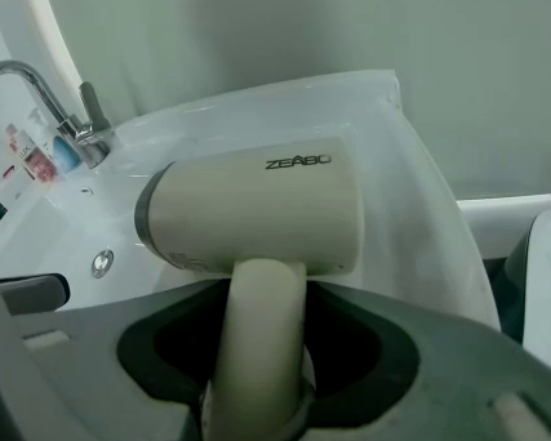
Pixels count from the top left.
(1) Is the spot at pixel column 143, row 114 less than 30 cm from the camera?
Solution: No
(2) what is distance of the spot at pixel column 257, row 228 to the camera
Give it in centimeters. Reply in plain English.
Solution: The spot at pixel column 257, row 228 appears at a camera distance of 8.2 cm.
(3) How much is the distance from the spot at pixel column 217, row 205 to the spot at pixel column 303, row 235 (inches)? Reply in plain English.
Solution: The straight-line distance between the spot at pixel column 217, row 205 and the spot at pixel column 303, row 235 is 1.5 in.
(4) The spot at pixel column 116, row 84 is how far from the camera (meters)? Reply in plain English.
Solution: In this image, the depth of the spot at pixel column 116, row 84 is roughly 0.328 m.
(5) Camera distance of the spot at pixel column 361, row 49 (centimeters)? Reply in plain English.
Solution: From the lens, the spot at pixel column 361, row 49 is about 21.7 cm away.
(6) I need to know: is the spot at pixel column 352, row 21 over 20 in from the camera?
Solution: No
